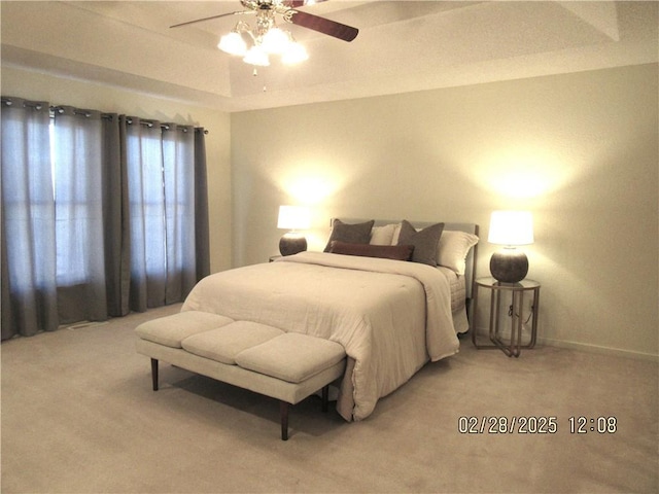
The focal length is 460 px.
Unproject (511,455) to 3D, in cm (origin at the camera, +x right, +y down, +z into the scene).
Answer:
(91, 104, 230)

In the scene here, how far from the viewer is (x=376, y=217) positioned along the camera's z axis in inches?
193

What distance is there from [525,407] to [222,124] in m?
4.76

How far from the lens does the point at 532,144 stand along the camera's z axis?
3.96 meters

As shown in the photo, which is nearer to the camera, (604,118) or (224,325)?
(224,325)

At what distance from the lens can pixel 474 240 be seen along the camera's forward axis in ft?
13.6

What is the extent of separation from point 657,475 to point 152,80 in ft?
14.9

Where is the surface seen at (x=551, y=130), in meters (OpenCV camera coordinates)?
(1.86, -0.98, 3.87)

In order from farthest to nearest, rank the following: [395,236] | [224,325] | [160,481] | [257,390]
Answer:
[395,236]
[224,325]
[257,390]
[160,481]

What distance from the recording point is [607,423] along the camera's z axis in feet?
8.55

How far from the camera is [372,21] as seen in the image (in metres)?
3.71

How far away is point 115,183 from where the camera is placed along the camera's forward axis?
456cm

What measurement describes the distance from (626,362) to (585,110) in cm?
201

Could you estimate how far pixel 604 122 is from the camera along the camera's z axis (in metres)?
3.65

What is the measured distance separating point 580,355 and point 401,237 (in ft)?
5.76

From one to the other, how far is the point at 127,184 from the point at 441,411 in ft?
12.0

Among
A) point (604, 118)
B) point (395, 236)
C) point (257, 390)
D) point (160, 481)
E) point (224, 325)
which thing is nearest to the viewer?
point (160, 481)

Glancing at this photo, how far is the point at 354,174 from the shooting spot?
5.04 m

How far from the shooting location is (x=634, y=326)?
3.64 meters

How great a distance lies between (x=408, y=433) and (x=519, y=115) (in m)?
2.90

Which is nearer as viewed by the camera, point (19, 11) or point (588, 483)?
point (588, 483)

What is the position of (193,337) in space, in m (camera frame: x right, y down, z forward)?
(-0.83, 0.55, 2.82)

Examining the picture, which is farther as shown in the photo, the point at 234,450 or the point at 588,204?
the point at 588,204
